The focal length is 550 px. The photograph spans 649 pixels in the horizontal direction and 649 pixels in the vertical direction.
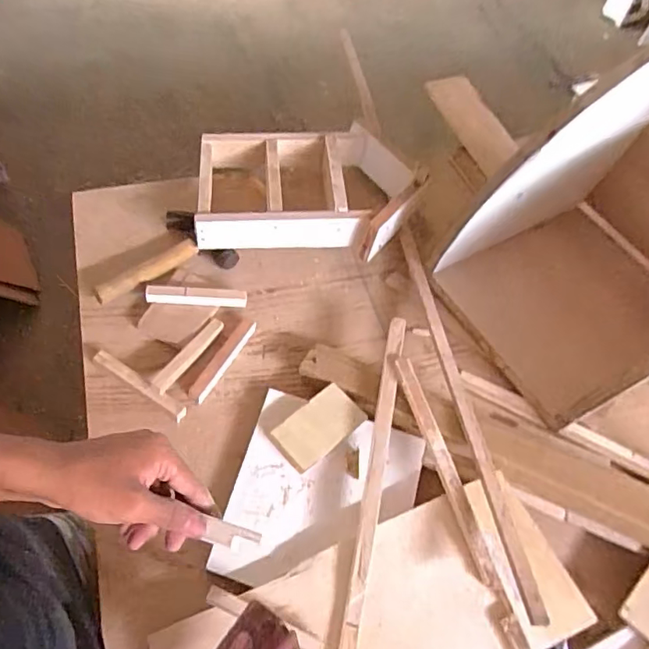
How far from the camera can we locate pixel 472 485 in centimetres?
66.8

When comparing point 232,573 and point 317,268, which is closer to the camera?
point 232,573

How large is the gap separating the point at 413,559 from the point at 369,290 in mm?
400

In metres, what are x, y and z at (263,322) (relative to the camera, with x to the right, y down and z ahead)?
(-0.095, -0.001, 0.788)

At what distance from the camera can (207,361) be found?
2.373 feet

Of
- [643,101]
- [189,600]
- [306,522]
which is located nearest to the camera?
[189,600]

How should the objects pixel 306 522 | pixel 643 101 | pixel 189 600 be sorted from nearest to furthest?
pixel 189 600
pixel 306 522
pixel 643 101

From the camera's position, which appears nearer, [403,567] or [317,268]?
[403,567]

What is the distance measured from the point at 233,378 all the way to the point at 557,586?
43.5 cm

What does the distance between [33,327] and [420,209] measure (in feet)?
4.32

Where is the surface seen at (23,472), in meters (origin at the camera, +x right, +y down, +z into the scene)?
(-0.207, 0.101, 0.339)

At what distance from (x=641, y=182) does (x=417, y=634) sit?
28.76 inches

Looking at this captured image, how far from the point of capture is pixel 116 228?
2.797ft

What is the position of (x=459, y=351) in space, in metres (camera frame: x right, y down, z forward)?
(0.180, 0.042, 0.836)

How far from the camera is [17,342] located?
165.2 centimetres

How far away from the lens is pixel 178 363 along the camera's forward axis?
2.304 ft

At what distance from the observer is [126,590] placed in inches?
22.45

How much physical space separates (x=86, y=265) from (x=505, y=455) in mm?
638

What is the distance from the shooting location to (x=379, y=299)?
34.16 inches

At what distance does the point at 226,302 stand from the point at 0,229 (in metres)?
1.22

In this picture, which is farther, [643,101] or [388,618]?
[643,101]

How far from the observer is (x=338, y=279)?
33.62 inches

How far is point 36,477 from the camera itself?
13.43 inches
